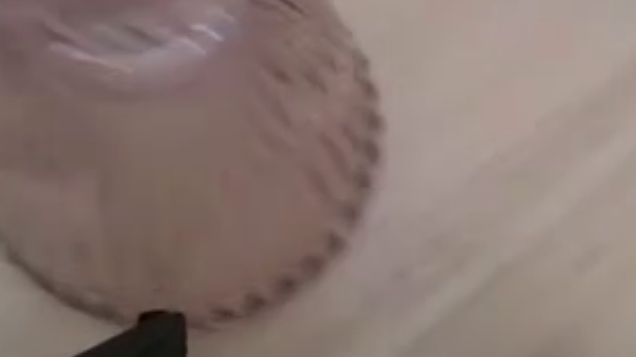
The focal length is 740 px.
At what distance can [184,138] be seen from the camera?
12.1 cm

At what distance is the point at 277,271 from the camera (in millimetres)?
128

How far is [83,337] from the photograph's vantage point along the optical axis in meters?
0.125

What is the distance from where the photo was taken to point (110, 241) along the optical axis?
122 millimetres

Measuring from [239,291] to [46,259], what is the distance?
31mm

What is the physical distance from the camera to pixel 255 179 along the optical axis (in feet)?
0.412

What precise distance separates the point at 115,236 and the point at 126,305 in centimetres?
1.2

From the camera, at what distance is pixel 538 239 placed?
134 millimetres

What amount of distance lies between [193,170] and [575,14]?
80mm

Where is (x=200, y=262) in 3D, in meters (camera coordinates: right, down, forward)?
(-0.019, 0.014, 0.124)

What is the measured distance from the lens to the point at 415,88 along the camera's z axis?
0.138 meters

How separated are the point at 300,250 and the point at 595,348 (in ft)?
0.188

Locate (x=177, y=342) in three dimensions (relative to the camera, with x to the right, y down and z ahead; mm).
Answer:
(-19, 22, 103)

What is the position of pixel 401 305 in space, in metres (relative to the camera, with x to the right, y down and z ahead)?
(0.015, 0.023, 0.130)

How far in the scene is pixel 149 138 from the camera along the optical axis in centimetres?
11.9

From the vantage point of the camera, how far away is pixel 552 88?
14.0 cm

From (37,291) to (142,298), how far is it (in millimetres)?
18
